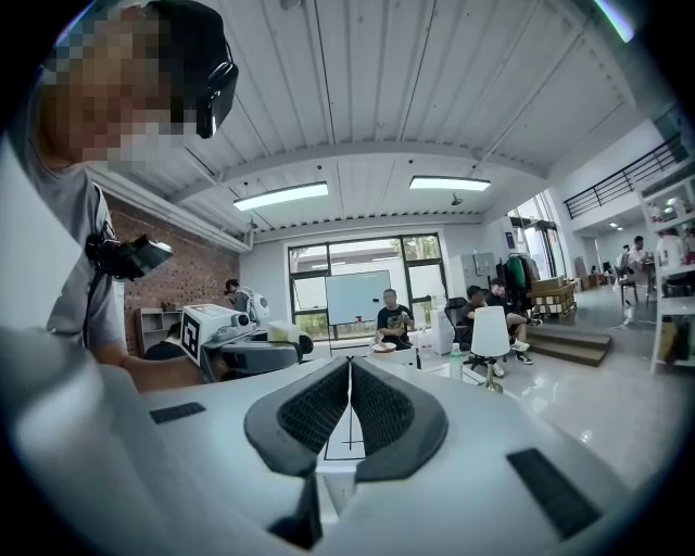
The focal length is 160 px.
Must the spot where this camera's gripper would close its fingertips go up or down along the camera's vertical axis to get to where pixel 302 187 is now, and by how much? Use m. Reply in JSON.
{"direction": "up", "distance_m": 1.056}

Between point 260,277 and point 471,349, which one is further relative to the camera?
point 260,277

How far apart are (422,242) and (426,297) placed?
1.244 meters

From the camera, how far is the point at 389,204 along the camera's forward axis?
9.317ft

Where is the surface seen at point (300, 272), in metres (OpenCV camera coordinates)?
(-1.044, -0.137, 3.575)

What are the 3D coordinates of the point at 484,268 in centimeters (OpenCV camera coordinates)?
(274.3, -18.9, 272.3)

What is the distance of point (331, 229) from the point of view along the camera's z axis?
327.7 centimetres

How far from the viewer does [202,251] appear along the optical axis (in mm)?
2318

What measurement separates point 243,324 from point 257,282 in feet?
11.665

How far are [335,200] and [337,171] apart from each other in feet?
2.270

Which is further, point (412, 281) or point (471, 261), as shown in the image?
point (412, 281)

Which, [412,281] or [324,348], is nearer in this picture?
[324,348]

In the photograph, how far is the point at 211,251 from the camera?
253.0 cm

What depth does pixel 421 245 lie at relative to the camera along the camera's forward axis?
355.1 centimetres

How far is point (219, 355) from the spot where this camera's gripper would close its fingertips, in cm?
15.3

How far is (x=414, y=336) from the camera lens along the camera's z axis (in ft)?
9.675

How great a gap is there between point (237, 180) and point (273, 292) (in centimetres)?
228.3

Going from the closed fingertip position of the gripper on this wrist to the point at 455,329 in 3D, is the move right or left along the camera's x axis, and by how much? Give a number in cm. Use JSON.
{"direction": "right", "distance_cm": 156.3}

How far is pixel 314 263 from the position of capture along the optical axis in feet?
11.768

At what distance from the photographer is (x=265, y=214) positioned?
2.694 meters

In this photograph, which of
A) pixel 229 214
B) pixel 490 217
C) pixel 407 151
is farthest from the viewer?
pixel 490 217

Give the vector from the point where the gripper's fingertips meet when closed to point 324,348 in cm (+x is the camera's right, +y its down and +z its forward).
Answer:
(-43.0, 126.9, 285.3)

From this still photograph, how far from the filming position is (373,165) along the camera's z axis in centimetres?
184.3

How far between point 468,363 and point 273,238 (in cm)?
422.4

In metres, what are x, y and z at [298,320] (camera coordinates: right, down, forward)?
(-1.080, 0.939, 3.475)

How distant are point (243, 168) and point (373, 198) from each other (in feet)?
6.422

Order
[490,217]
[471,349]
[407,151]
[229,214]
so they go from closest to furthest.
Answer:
[471,349], [407,151], [229,214], [490,217]
